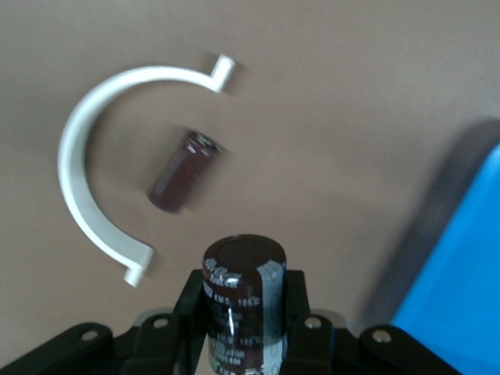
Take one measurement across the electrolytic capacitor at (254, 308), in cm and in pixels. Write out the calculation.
Physical size ≈ 2.6 cm
Edges: (209, 312), (283, 306)
Apparent size = √((283 - 209)² + (312 - 306)²) = 74 px
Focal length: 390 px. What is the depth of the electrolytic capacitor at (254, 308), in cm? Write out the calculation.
Distance = focal length × physical size / apparent size = 390 × 2.6 / 74 = 13.7 cm
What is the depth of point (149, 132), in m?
0.31
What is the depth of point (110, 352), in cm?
11.0
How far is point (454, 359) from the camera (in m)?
0.37
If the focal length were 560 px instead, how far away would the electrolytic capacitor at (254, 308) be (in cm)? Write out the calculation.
Distance = focal length × physical size / apparent size = 560 × 2.6 / 74 = 19.7 cm
